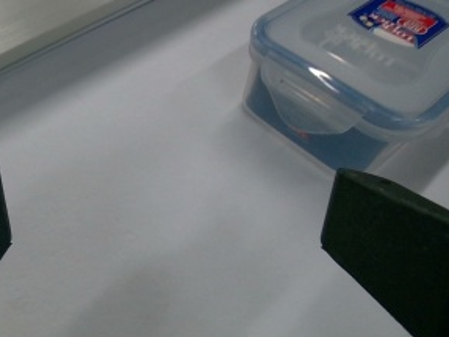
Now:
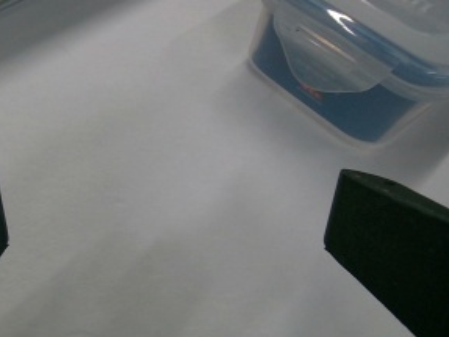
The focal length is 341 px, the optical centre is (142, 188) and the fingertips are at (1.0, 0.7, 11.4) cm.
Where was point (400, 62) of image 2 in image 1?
[368, 110]
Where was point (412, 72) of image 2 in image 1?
[379, 118]
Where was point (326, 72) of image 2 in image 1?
[308, 116]
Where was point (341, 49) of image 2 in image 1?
[318, 98]
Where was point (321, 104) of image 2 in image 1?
[308, 143]
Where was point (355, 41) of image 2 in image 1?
[329, 92]
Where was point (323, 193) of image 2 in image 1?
[312, 220]
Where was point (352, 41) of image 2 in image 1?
[326, 92]
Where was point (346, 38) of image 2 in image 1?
[321, 89]
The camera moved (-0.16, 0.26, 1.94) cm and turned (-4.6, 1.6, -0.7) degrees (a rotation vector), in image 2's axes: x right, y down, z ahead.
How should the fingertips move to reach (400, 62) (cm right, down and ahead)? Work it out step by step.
Match in image 1: (368, 110)
Lens distortion: small
With the camera's turn undone = (368, 110) rotated by (4.6, -1.6, 0.7) degrees = (360, 85)
Disparity in x = 360 − 400 = -40 px
Pixels from centre = 360 − 142 = 218 px
Depth = (focal length × move right − pixels from centre × move ahead) / disparity = (341 × (-0.16) − 218 × 1.94) / (-40) = (-54.56 − 422.92) / (-40) = -477.48 / (-40) = 11.9 cm
Right of the camera = (x − centre x) × depth / focal length = (400 − 142) × 11.9 / 341 = 9.0 cm
Down from the camera = (y − centre y) × depth / focal length = (62 − 188) × 11.9 / 341 = -4.4 cm
Offset = (right, down, depth) − fingertips = (9.0, -4.4, 11.9) − (1.0, 0.7, 11.4) = (8.0, -5.1, 0.5) cm
Between the fingers? no
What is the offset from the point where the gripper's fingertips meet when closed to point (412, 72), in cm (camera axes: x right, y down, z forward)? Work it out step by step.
Match in image 1: (379, 118)
Lens distortion: small
With the camera's turn undone = (379, 118) rotated by (4.6, -1.6, 0.7) degrees = (371, 93)
Disparity in x = 371 − 412 = -41 px
Pixels from centre = 371 − 142 = 229 px
Depth = (focal length × move right − pixels from centre × move ahead) / disparity = (341 × (-0.16) − 229 × 1.94) / (-41) = (-54.56 − 444.26) / (-41) = -498.82 / (-41) = 12.2 cm
Right of the camera = (x − centre x) × depth / focal length = (412 − 142) × 12.2 / 341 = 9.7 cm
Down from the camera = (y − centre y) × depth / focal length = (72 − 188) × 12.2 / 341 = -4.2 cm
Offset = (right, down, depth) − fingertips = (9.7, -4.2, 12.2) − (1.0, 0.7, 11.4) = (8.7, -4.9, 0.8) cm
Between the fingers? no
